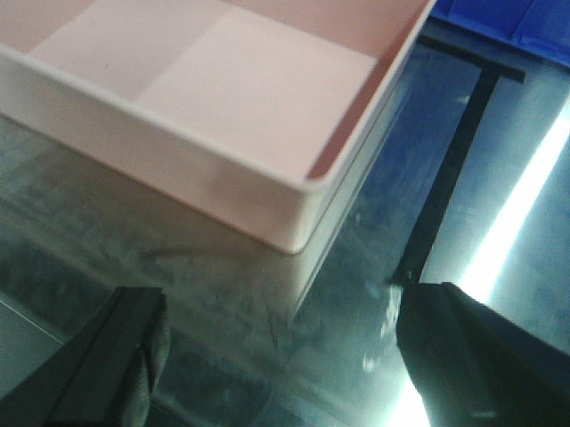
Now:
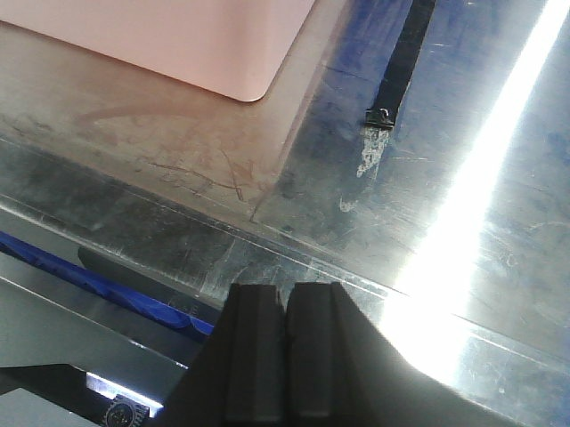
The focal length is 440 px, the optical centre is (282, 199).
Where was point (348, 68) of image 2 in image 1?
[379, 225]
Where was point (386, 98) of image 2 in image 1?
[411, 260]
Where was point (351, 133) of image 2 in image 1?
[378, 291]
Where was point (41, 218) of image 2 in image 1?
hidden
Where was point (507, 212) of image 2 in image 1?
hidden
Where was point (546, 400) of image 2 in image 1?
out of view
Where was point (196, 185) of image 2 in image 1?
[238, 330]
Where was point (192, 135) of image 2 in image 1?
[238, 279]
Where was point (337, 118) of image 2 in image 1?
[366, 274]
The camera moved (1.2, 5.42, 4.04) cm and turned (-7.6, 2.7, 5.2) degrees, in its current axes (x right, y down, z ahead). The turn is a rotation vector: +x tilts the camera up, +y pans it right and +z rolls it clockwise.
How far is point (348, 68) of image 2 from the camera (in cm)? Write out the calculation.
Same point in image 1: (379, 225)
Lens distortion: small
Without the rotation = (379, 225) rotated by (7.6, -2.7, -5.2) degrees = (357, 159)
Disparity in y = 159 - 68 = 91 px
Pixels from centre = 159 - 199 = -40 px
Depth = (focal length · move down - pixels from centre · move ahead) / disparity = (440 · 5.42 - (-40) · 4.04) / 91 = (2384.8 - (-161.6)) / 91 = 2546.4 / 91 = 28.0 cm
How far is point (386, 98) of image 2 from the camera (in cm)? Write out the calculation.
Same point in image 1: (411, 260)
Lens distortion: small
Without the rotation = (411, 260) rotated by (7.6, -2.7, -5.2) degrees = (390, 190)
Disparity in y = 190 - 98 = 92 px
Pixels from centre = 190 - 199 = -9 px
Depth = (focal length · move down - pixels from centre · move ahead) / disparity = (440 · 5.42 - (-9) · 4.04) / 92 = (2384.8 - (-36.36)) / 92 = 2421.16 / 92 = 26.3 cm
